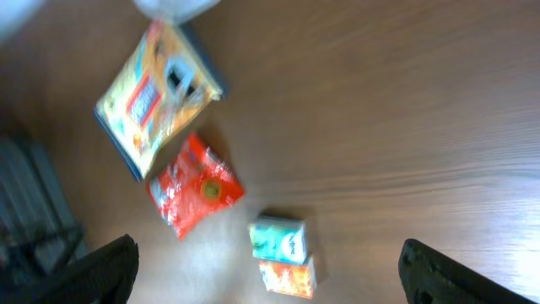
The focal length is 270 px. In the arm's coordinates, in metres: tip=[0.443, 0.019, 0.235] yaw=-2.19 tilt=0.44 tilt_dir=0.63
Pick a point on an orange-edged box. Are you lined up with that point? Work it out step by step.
Orange-edged box: pixel (289, 279)
Going straight down, the gripper lands at: (357, 126)
Gap right in the image: about -0.067 m
Gap up in the image: about -0.216 m
Image right, in the arm's axes = (cos(yaw), sin(yaw)) = (cos(-2.19), sin(-2.19)) = (-0.580, -0.814)
Image up, in the arm's axes = (-sin(yaw), cos(yaw)) = (0.814, -0.580)
Move = gap right * image right + gap up * image up = -0.067 * (-0.580, -0.814) + (-0.216) * (0.814, -0.580) = (-0.137, 0.180) m
New position = tip + move = (0.443, 0.019) + (-0.137, 0.180) = (0.306, 0.199) m
Distance to move = sqrt((-0.137)^2 + 0.180^2) = 0.226 m
Lined up (within 0.02 m)? 0.226 >= 0.02, so no
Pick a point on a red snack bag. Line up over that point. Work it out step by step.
Red snack bag: pixel (196, 188)
Going straight down, the gripper lands at: (357, 126)
Gap right in the image: about -0.211 m
Gap up in the image: about -0.105 m
Image right, in the arm's axes = (cos(yaw), sin(yaw)) = (cos(-2.19), sin(-2.19)) = (-0.580, -0.814)
Image up, in the arm's axes = (-sin(yaw), cos(yaw)) = (0.814, -0.580)
Move = gap right * image right + gap up * image up = -0.211 * (-0.580, -0.814) + (-0.105) * (0.814, -0.580) = (0.037, 0.233) m
New position = tip + move = (0.443, 0.019) + (0.037, 0.233) = (0.480, 0.252) m
Distance to move = sqrt(0.037^2 + 0.233^2) = 0.236 m
Lined up to begin with (within 0.02 m)? 0.236 >= 0.02, so no
